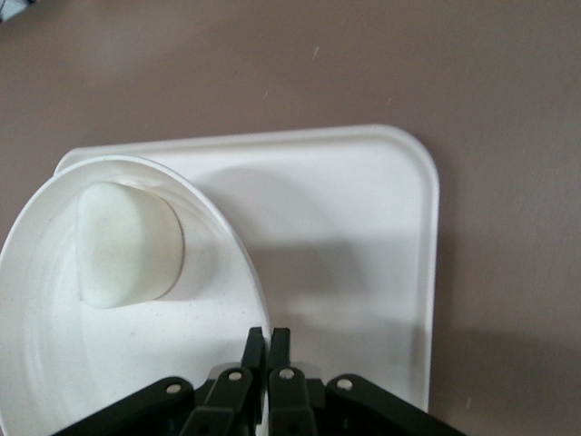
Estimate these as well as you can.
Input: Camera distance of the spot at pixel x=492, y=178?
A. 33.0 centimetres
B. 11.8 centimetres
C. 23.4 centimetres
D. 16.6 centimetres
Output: D. 16.6 centimetres
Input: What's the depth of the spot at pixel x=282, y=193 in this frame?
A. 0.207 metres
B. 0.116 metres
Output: A. 0.207 metres
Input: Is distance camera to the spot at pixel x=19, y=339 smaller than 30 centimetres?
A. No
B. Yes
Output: B. Yes
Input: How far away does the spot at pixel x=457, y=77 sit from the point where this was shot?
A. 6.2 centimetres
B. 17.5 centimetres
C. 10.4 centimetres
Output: B. 17.5 centimetres
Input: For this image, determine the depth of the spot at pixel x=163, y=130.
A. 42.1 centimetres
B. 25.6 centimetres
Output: B. 25.6 centimetres
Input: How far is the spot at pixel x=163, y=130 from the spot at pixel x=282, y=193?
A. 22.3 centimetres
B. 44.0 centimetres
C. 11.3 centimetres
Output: C. 11.3 centimetres
